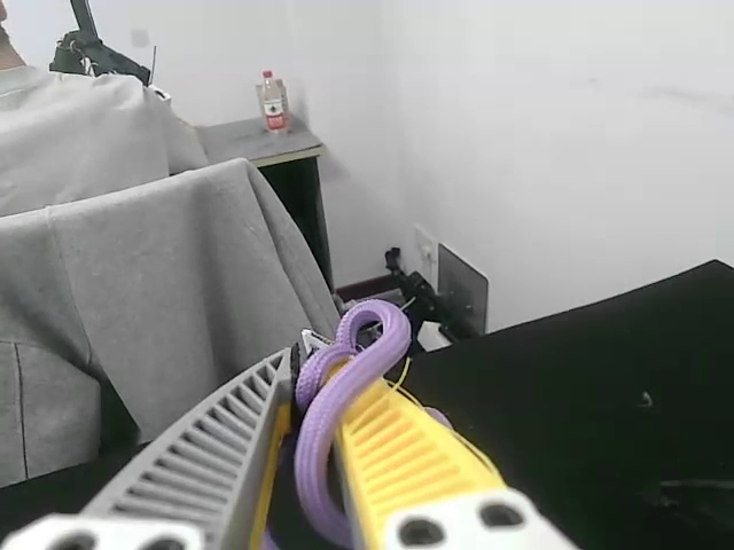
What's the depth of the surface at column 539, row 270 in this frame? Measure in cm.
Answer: approximately 128.3 cm
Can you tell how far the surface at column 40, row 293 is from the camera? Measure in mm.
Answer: approximately 637 mm
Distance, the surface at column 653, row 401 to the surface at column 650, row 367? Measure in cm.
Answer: approximately 6.1 cm
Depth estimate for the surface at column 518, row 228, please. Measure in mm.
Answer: approximately 1315 mm
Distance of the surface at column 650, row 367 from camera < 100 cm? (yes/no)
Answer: yes
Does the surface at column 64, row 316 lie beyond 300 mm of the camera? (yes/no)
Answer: yes
